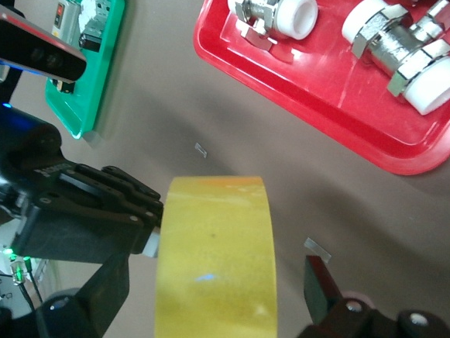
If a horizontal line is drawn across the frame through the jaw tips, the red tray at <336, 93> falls above it.
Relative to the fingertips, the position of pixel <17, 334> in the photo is lower.
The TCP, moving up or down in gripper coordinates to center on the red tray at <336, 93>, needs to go 4.1 in up.
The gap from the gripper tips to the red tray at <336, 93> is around 8.3 in.
